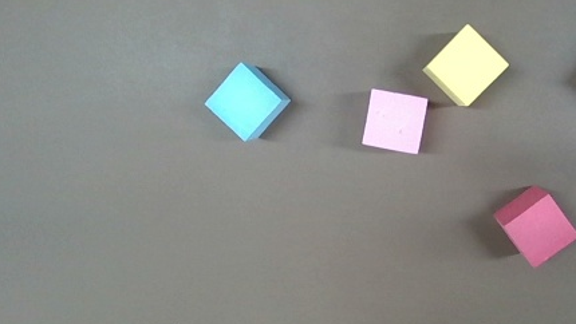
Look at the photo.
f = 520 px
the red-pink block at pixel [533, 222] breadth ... 60 mm
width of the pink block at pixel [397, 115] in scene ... 59 mm
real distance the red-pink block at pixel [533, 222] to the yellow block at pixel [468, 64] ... 183 mm
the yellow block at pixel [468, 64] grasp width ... 65 mm
